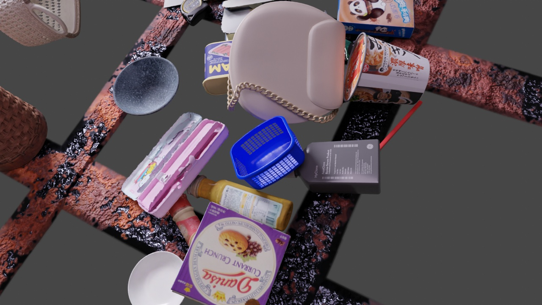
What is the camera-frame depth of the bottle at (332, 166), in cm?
67.1
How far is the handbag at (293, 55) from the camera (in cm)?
69.5
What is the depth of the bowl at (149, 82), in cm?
79.0
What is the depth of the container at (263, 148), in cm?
66.0
